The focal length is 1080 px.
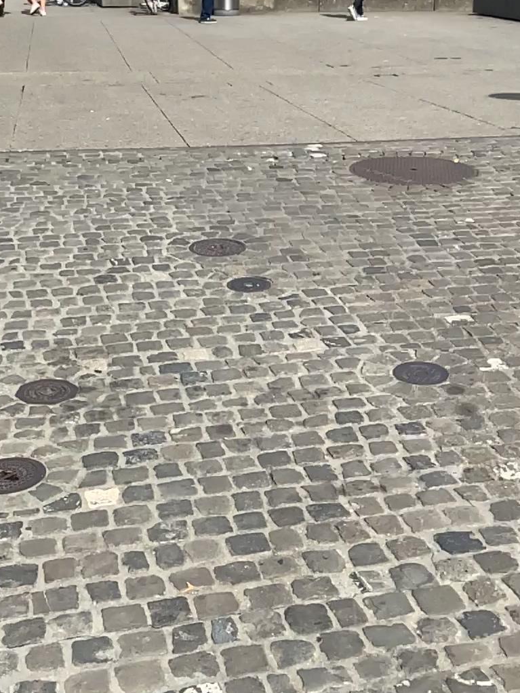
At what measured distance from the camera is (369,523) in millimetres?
2726

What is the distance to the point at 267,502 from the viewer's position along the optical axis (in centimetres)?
282

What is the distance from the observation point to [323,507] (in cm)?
280

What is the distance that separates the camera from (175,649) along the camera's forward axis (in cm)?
228

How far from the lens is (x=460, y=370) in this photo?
3587 millimetres

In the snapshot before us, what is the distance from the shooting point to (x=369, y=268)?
14.8ft

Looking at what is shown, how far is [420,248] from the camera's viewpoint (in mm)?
4764

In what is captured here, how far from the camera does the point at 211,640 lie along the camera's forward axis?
2308 mm

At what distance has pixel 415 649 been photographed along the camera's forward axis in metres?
2.27
